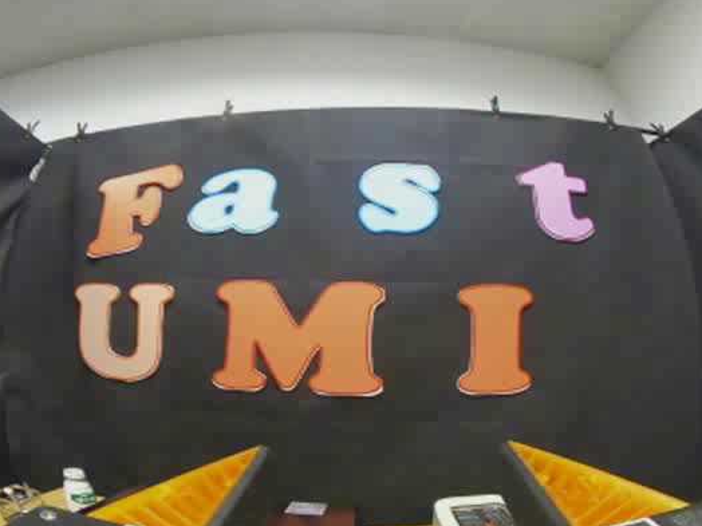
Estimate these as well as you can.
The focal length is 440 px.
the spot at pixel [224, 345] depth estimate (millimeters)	923
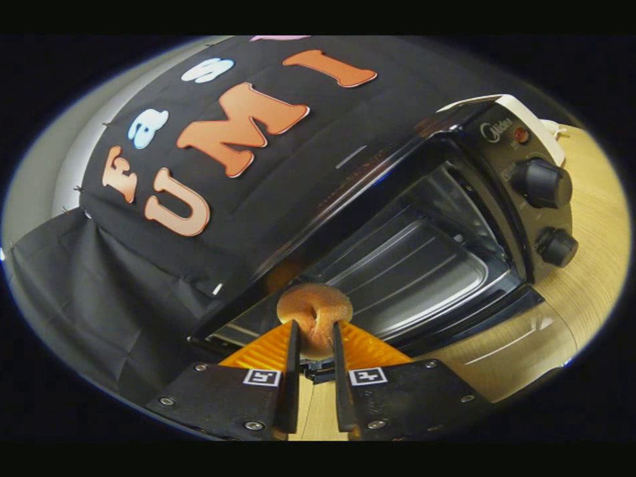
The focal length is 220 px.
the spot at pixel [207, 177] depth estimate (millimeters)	640
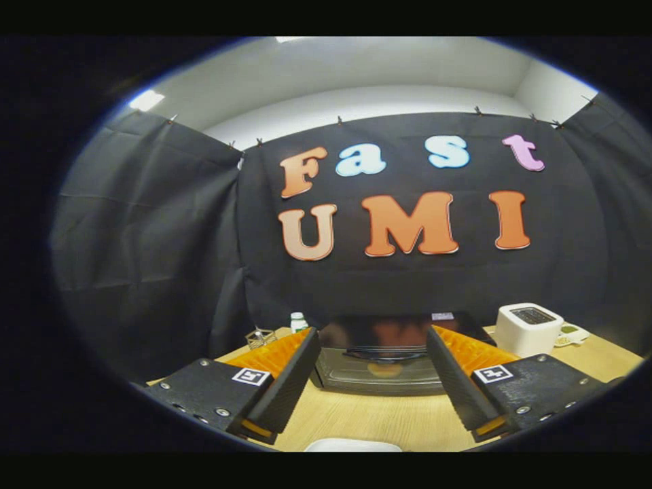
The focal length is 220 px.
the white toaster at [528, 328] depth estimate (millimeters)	311
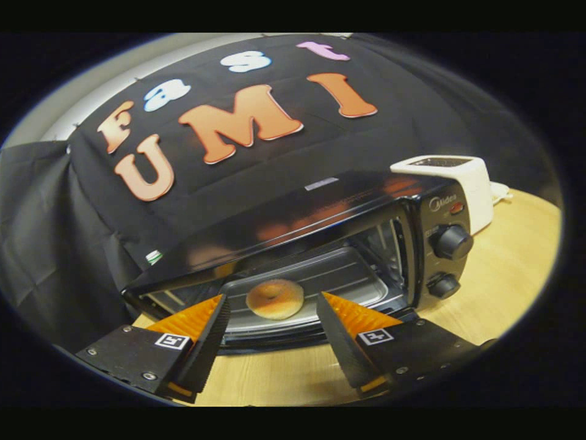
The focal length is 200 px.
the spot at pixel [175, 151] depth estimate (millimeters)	619
